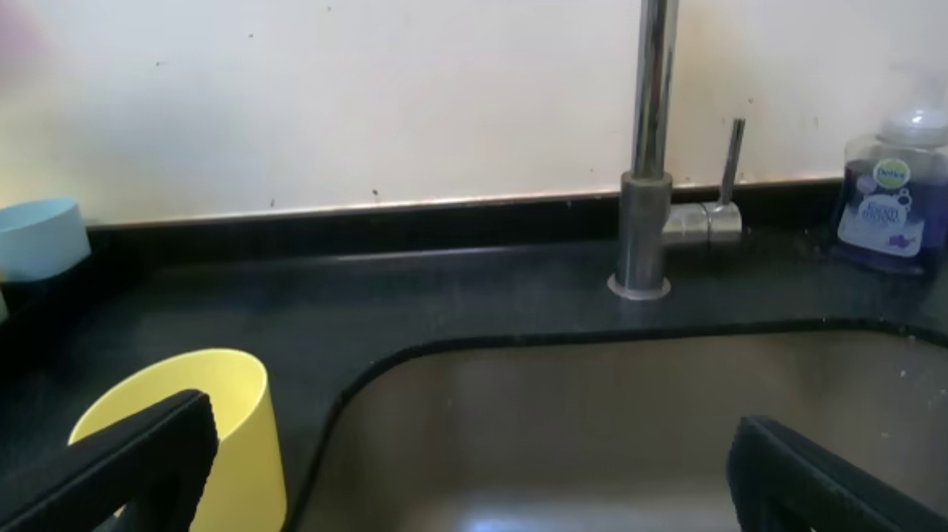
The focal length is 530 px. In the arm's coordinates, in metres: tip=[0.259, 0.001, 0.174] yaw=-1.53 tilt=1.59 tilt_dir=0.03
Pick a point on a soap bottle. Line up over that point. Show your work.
Soap bottle: pixel (908, 169)
Going straight down, the gripper lands: below the image
Gap right in the image: about 0.311 m
Gap up in the image: about 0.307 m
Image right, in the arm's axes = (cos(yaw), sin(yaw)) = (cos(-1.53), sin(-1.53)) = (0.041, -0.999)
Image up, in the arm's axes = (-sin(yaw), cos(yaw)) = (0.999, 0.041)
Move = gap right * image right + gap up * image up = 0.311 * (0.041, -0.999) + 0.307 * (0.999, 0.041) = (0.319, -0.298) m
Target = tip + move = (0.259, 0.001) + (0.319, -0.298) = (0.578, -0.297) m
Length of the move = sqrt(0.319^2 + (-0.298)^2) = 0.437 m
Lined up to begin with (within 0.02 m)? 0.437 >= 0.02, so no
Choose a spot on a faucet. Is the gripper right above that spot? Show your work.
Faucet: pixel (659, 224)
Going straight down, the gripper lands: below the image
Gap right in the image: about 0.121 m
Gap up in the image: about 0.279 m
Image right, in the arm's axes = (cos(yaw), sin(yaw)) = (cos(-1.53), sin(-1.53)) = (0.041, -0.999)
Image up, in the arm's axes = (-sin(yaw), cos(yaw)) = (0.999, 0.041)
Move = gap right * image right + gap up * image up = 0.121 * (0.041, -0.999) + 0.279 * (0.999, 0.041) = (0.284, -0.109) m
Target = tip + move = (0.259, 0.001) + (0.284, -0.109) = (0.543, -0.108) m
Length of the move = sqrt(0.284^2 + (-0.109)^2) = 0.304 m
Lined up (within 0.02 m)? 0.304 >= 0.02, so no
